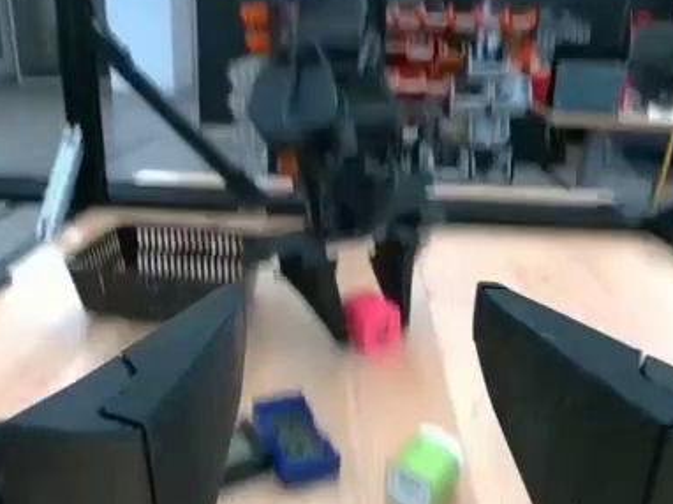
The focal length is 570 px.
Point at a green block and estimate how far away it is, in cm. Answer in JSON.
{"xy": [425, 469], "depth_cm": 29.4}
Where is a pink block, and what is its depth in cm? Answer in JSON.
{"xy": [369, 311], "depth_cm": 44.7}
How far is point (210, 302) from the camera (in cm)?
9.5
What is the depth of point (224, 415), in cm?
8.7
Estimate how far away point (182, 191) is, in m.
0.777
